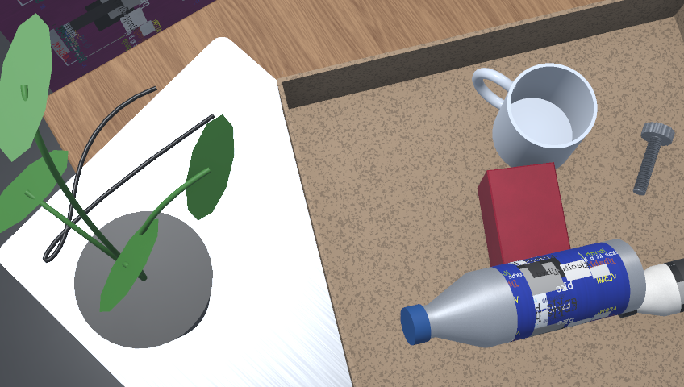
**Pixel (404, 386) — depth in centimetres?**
81.4 cm

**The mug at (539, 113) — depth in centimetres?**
87.4 cm

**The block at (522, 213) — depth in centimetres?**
78.9 cm

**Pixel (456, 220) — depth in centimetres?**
85.2 cm

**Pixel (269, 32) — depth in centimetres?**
90.6 cm

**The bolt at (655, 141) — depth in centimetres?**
85.1 cm

